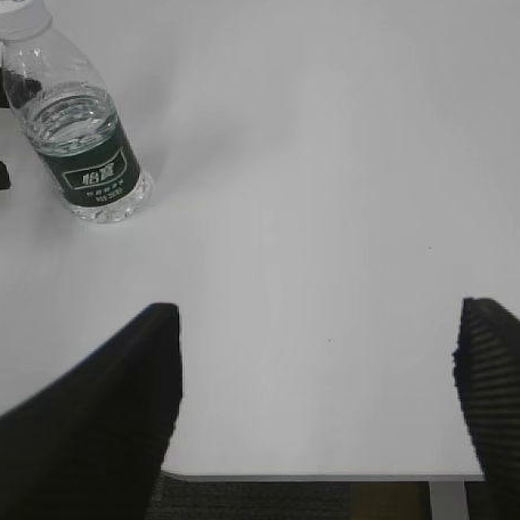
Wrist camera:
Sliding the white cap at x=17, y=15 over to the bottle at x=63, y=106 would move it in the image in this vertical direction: down.
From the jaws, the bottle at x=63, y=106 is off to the left as seen in the photo.
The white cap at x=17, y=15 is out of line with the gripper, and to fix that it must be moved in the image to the right.
